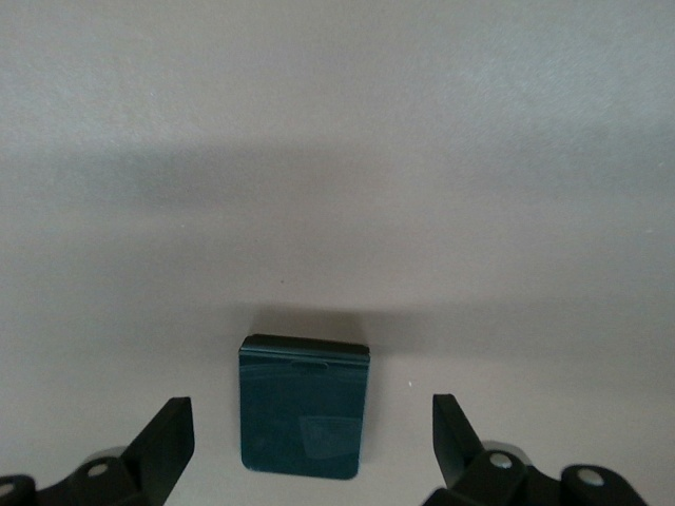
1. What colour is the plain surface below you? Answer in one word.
Grey
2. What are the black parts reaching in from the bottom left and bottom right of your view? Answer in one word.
Gripper
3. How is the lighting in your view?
The lighting is rather dim, with soft shadows across the scene.
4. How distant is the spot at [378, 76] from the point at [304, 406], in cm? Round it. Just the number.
17
